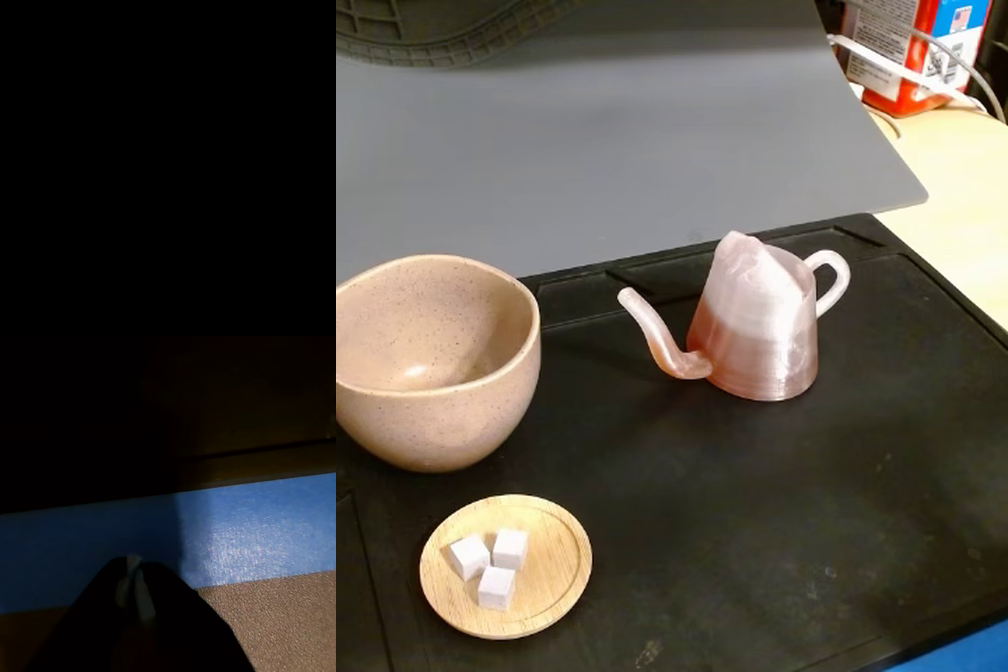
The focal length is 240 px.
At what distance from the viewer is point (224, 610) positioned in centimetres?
11.7

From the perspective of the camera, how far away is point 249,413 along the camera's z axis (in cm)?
10.8

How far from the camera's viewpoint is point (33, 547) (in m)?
0.108

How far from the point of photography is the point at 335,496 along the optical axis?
112 millimetres

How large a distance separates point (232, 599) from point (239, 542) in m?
0.029

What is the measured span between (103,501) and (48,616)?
6.5 cm

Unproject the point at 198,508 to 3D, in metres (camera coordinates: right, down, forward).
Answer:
(0.013, 0.002, 0.110)

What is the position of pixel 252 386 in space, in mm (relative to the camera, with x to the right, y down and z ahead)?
(35, -48, 106)

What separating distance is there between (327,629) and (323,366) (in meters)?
0.121

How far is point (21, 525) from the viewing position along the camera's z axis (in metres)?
0.107

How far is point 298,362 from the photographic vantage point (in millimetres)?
105

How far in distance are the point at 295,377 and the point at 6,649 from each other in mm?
186

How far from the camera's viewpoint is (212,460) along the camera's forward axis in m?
0.112

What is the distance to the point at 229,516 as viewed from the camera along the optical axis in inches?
4.39

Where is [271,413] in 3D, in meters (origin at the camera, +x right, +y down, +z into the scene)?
(0.044, -0.038, 0.109)

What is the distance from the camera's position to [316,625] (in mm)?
120

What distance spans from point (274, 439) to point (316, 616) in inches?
3.45
